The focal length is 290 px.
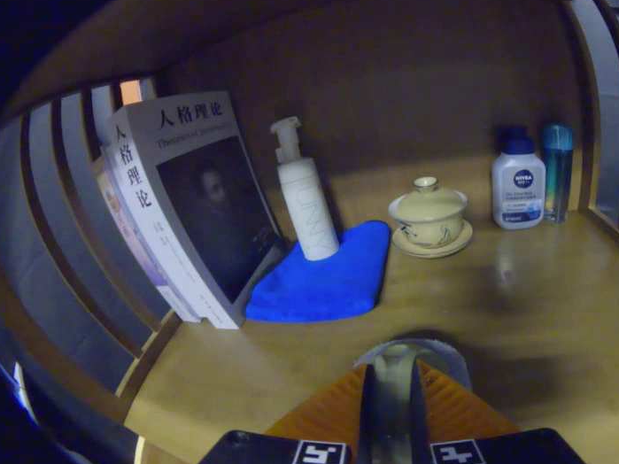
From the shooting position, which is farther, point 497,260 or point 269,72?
point 269,72

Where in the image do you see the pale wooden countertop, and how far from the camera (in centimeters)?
(583, 320), 12.5 centimeters

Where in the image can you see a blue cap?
[519,146]

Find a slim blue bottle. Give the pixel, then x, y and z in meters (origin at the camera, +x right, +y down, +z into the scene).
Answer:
[557, 170], at (0.265, -0.089, 0.221)

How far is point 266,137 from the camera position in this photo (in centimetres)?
32.9

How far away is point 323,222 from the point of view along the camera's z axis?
0.32 m

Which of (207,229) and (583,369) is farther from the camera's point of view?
(207,229)

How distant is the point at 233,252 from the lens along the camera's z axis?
301 millimetres

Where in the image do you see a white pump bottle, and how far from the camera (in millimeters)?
[307, 199], 307 millimeters

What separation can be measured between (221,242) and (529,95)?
1.231ft

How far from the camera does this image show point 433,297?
21.8 cm

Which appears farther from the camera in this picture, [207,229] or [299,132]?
[299,132]

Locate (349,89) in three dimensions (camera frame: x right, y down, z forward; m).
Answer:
(0.030, -0.178, 0.273)

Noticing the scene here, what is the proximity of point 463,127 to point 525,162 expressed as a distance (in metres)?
0.08

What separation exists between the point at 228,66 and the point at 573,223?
485mm

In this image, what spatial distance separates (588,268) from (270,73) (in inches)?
16.31

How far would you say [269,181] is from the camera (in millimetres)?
359

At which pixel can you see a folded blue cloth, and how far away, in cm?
(321, 279), 26.8 cm

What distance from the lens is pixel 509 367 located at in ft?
0.42

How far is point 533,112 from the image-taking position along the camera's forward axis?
0.700 ft

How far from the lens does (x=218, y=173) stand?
29.5 cm

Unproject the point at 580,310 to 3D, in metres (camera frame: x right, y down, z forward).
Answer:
(0.199, 0.067, 0.134)
